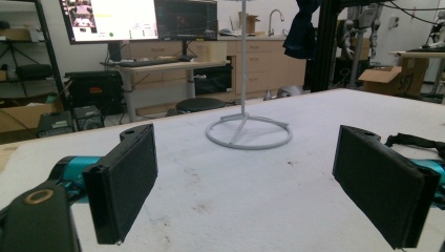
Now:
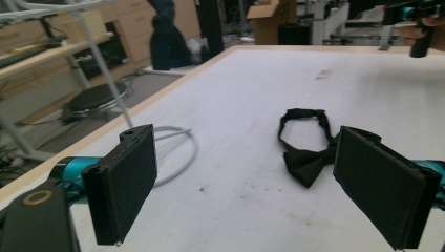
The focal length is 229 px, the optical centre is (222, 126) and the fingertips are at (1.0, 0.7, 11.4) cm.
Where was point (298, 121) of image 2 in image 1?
[409, 147]
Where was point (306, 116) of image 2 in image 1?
[422, 145]
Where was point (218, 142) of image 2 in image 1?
[314, 139]
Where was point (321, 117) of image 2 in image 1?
[444, 149]
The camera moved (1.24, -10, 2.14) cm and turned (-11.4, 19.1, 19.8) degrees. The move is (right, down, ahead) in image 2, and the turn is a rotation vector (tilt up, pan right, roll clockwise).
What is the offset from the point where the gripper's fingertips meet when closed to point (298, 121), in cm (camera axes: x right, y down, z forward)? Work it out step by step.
In image 1: (409, 147)
Lens distortion: small
Without the rotation = (409, 147) rotated by (11.4, -19.1, -19.8) degrees = (299, 59)
Disparity in y = 59 - 121 = -62 px
Pixels from centre = 59 - 126 = -67 px
Depth = (focal length · move down - pixels from centre · move ahead) / disparity = (229 · (-10) - (-67) · 2.14) / (-62) = (-2290 - (-143.38)) / (-62) = -2146.62 / (-62) = 34.6 cm
Right of the camera = (x - centre x) · depth / focal length = (298 - 222) · 34.6 / 229 = 11.5 cm
Down from the camera = (y - centre y) · depth / focal length = (121 - 126) · 34.6 / 229 = -0.8 cm
From the fingertips = (right, down, depth) - fingertips = (11.5, -0.8, 34.6) - (1.0, 0.7, 11.4) = (10.5, -1.5, 23.2) cm
Would the fingertips close on that exact spot? no
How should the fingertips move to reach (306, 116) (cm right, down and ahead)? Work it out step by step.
In image 1: (422, 145)
Lens distortion: small
Without the rotation = (422, 145) rotated by (11.4, -19.1, -19.8) degrees = (308, 54)
Disparity in y = 54 - 116 = -62 px
Pixels from centre = 54 - 126 = -72 px
Depth = (focal length · move down - pixels from centre · move ahead) / disparity = (229 · (-10) - (-72) · 2.14) / (-62) = (-2290 - (-154.08)) / (-62) = -2135.92 / (-62) = 34.5 cm
Right of the camera = (x - centre x) · depth / focal length = (306 - 222) · 34.5 / 229 = 12.7 cm
Down from the camera = (y - centre y) · depth / focal length = (116 - 126) · 34.5 / 229 = -1.5 cm
From the fingertips = (right, down, depth) - fingertips = (12.7, -1.5, 34.5) - (1.0, 0.7, 11.4) = (11.7, -2.2, 23.1) cm
Would the fingertips close on that exact spot? no
